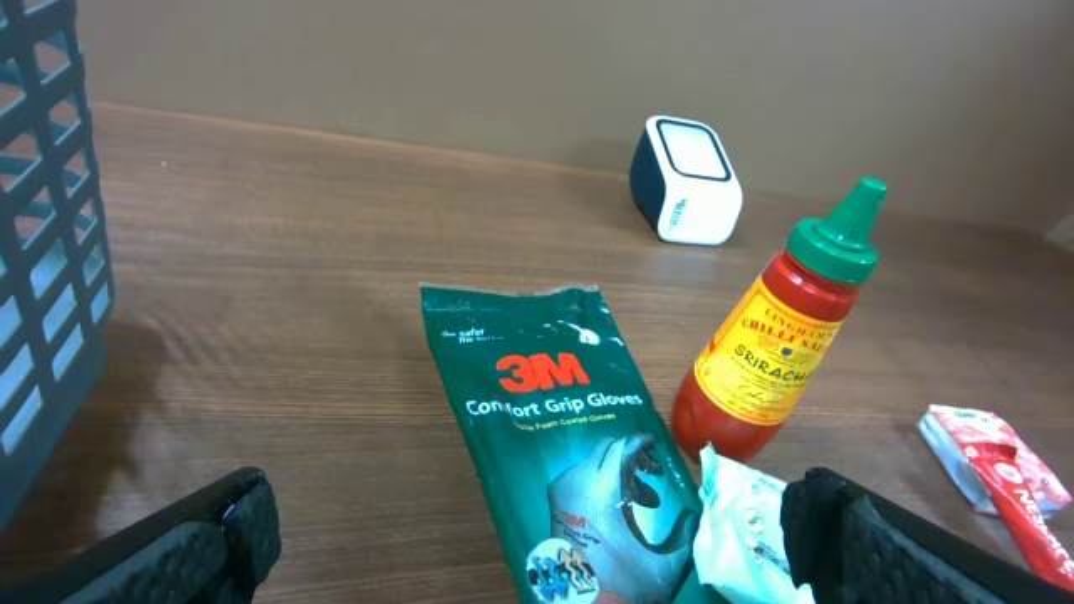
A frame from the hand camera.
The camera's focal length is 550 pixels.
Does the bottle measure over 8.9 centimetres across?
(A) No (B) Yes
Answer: (A) No
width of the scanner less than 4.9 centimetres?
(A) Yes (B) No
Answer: (B) No
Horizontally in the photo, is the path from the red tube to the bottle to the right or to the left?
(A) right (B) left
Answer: (B) left
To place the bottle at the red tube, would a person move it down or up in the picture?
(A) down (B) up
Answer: (A) down
